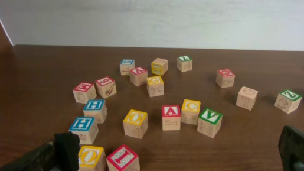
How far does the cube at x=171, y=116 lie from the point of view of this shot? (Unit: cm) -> The depth is 31.0 cm.
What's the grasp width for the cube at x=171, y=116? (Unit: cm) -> About 2.8 cm across.
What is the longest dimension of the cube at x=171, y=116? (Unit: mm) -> 41 mm end to end.
